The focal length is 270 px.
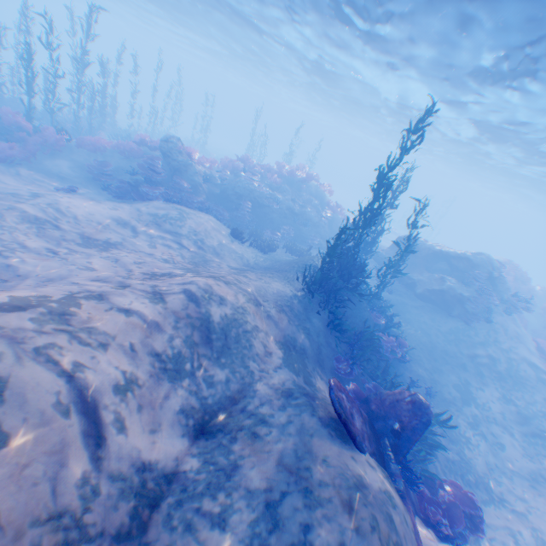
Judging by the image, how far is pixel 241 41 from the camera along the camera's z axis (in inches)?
1133

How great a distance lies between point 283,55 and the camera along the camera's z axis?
26.8 m

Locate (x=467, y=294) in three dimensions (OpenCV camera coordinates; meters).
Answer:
(11.49, 1.28, 16.09)

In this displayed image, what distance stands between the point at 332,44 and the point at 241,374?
22.9 m

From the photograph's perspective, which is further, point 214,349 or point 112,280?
point 112,280

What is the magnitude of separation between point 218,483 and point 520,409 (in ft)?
52.1

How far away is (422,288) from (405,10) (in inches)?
550

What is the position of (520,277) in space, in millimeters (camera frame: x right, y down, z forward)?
(21972, 416, 24203)

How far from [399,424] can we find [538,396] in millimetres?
12568

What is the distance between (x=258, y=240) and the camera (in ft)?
59.5

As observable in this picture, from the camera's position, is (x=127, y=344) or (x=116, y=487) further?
(x=127, y=344)

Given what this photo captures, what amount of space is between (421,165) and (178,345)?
77820 mm

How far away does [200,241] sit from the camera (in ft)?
40.2

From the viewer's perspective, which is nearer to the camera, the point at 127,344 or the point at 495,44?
the point at 127,344

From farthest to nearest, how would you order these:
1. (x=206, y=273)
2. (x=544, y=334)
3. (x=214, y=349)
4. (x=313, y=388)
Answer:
(x=544, y=334), (x=206, y=273), (x=313, y=388), (x=214, y=349)

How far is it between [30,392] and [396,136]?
167 ft

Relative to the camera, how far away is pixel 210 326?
5930mm

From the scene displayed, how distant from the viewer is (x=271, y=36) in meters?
22.9

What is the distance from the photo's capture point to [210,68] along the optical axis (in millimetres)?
64875

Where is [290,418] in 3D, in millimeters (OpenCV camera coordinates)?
(333, 2766, 5191)

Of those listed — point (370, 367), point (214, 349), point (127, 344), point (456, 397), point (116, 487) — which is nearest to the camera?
point (116, 487)

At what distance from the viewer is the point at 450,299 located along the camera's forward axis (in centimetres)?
1653

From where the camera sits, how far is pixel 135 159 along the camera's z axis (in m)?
17.0
